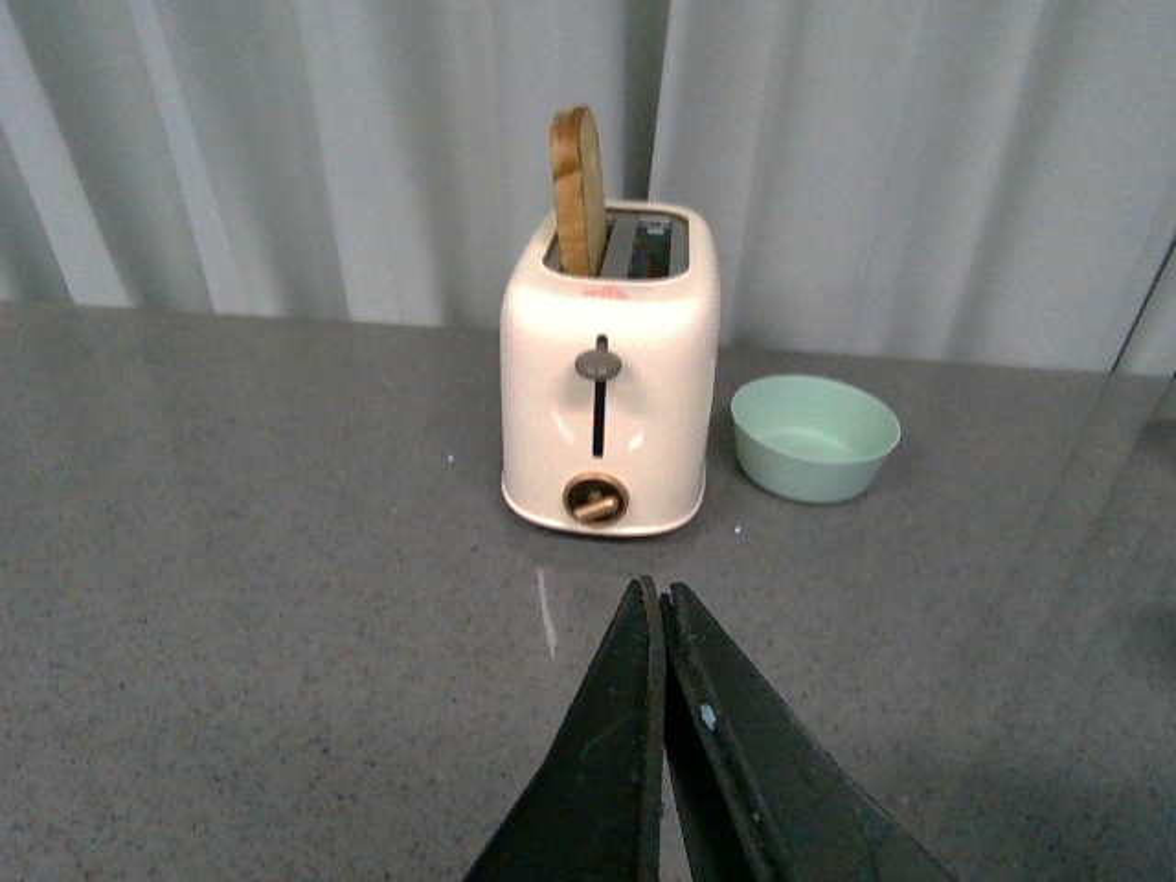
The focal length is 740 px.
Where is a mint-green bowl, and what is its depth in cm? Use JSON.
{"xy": [814, 436], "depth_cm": 58.0}
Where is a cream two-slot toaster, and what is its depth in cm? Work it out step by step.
Location: (610, 350)
Endpoints: (501, 357), (713, 376)
Apparent size = √((713 - 501)² + (376 - 357)²) = 213 px
Real size ≈ 12.1 cm
Distance = focal length · real size / apparent size = 740 · 12.1 / 213 = 42.0 cm
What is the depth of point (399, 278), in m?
0.731
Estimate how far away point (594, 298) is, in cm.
39.3
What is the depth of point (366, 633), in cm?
40.6
